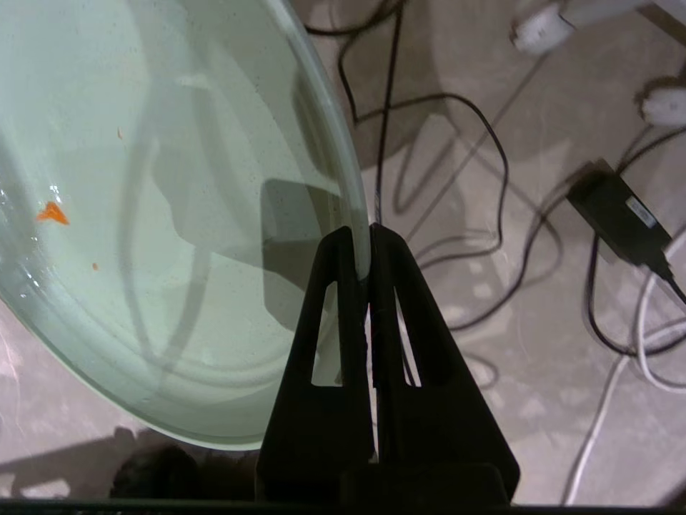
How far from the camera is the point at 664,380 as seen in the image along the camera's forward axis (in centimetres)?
62.3

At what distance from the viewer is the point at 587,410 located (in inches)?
24.77

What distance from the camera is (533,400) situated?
0.617 m

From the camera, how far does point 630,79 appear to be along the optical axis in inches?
19.70

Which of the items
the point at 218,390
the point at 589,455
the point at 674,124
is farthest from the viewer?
the point at 589,455

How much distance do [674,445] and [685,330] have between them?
17.8 cm

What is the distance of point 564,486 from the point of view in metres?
0.661

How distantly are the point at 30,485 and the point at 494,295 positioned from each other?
2.202 feet

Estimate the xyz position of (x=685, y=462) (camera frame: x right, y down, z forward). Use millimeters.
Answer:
(482, 289, 665)

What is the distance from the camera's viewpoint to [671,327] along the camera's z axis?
600 millimetres

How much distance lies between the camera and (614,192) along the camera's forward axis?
1.659 ft

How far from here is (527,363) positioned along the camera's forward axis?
0.599 metres

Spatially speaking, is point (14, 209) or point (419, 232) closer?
point (14, 209)

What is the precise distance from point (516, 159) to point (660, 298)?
0.270 metres

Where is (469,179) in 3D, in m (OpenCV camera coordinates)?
(0.140, -0.086, 0.520)

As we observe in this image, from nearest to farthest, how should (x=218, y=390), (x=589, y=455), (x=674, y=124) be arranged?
1. (x=218, y=390)
2. (x=674, y=124)
3. (x=589, y=455)

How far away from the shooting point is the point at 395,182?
1.693ft

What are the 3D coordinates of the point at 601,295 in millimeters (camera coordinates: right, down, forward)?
(316, 46, 577)

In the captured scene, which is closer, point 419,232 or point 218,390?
point 218,390

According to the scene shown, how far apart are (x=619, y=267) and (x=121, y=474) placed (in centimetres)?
65.6

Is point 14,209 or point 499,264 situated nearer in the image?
point 14,209

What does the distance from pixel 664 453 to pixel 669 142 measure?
0.433m

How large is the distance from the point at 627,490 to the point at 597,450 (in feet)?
0.291
